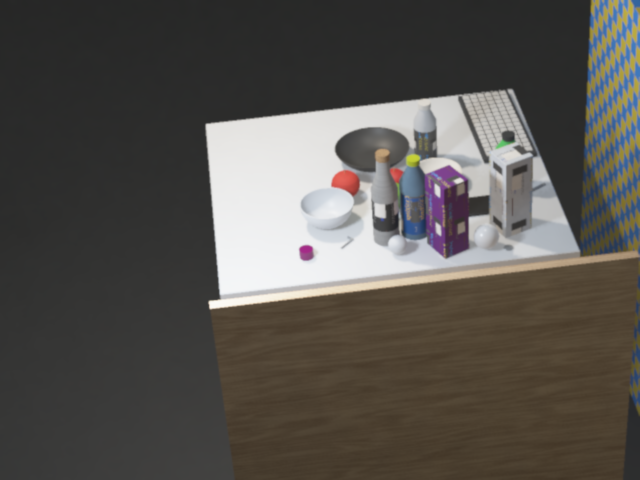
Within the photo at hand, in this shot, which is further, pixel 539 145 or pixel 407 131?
pixel 539 145

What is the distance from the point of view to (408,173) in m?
3.25

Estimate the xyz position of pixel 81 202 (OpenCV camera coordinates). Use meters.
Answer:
(-0.747, -0.118, 4.654)

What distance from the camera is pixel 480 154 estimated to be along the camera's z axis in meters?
3.59

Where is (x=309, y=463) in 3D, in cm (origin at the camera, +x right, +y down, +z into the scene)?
(-2.1, 45.6, 303.2)

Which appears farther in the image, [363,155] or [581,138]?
[581,138]

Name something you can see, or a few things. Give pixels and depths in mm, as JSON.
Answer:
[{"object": "bowl", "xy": [326, 207], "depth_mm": 3442}, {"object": "box", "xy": [511, 189], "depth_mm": 3247}]

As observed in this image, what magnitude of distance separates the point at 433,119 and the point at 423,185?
0.991 ft

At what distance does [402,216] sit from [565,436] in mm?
614

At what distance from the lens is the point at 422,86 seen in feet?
16.66

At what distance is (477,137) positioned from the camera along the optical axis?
363.2 cm

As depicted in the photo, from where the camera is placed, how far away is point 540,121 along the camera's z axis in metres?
4.85

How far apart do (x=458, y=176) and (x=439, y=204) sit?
73 millimetres

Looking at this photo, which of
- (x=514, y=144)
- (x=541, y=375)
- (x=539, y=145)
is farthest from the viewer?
(x=539, y=145)

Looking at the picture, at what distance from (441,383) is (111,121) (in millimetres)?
2396

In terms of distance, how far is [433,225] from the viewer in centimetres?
326.3

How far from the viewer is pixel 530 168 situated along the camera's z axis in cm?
324.1

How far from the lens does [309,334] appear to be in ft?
9.29
